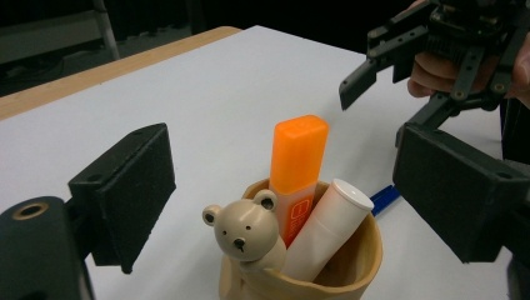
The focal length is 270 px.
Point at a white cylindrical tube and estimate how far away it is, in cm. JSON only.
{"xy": [345, 205], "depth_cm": 13.5}
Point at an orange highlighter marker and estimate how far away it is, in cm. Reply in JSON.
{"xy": [300, 133], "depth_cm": 12.3}
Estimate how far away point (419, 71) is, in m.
0.244
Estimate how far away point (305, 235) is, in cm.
14.6
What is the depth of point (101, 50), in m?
1.983
